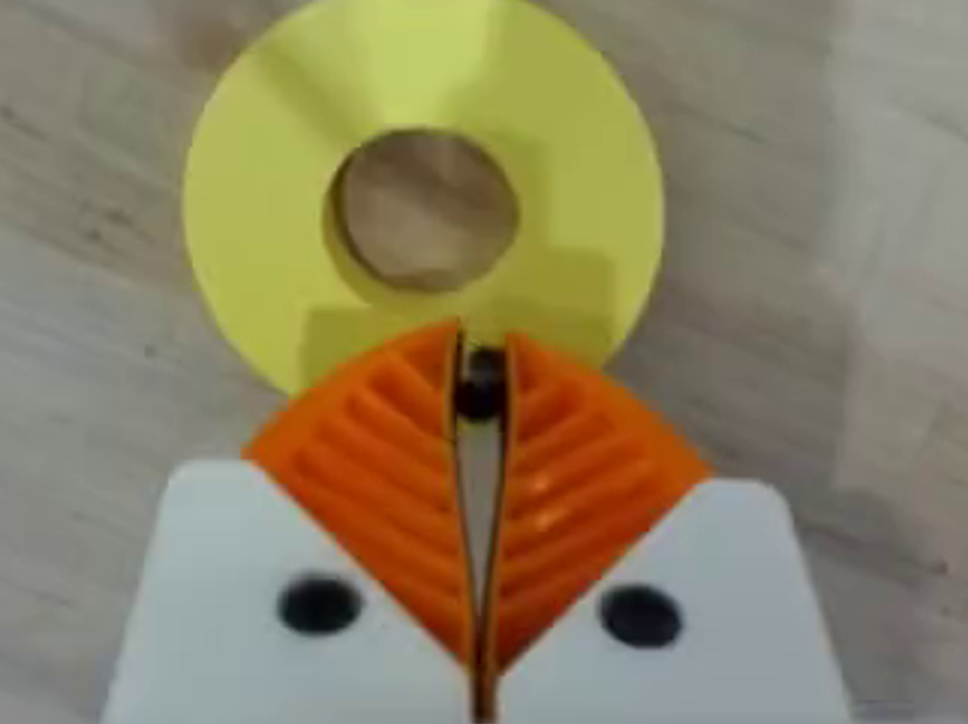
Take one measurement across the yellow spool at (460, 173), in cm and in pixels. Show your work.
Real size ~ 8.7 cm
Edge pixels: (185, 201), (655, 154)
Apparent size = sqrt((655 - 185)**2 + (201 - 154)**2) = 472 px
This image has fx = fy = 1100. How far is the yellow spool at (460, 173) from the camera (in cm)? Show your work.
Distance = focal length * real size / apparent size = 1100 * 8.7 / 472 = 20.3 cm
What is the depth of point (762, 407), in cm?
23.2
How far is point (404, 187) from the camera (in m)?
0.217
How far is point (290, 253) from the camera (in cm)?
20.8
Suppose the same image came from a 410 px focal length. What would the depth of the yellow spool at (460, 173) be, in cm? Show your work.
Distance = focal length * real size / apparent size = 410 * 8.7 / 472 = 7.6 cm
